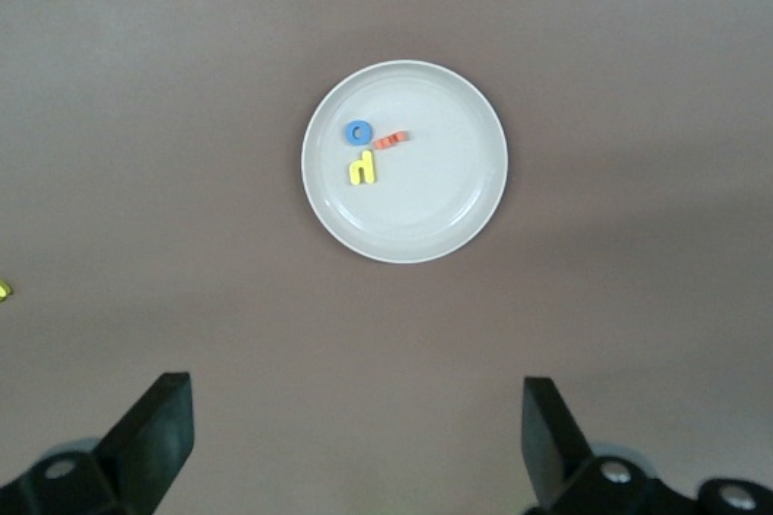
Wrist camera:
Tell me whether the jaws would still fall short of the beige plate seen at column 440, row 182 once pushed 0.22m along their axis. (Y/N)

Y

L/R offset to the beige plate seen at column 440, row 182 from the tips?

Close to 2.2in to the right.

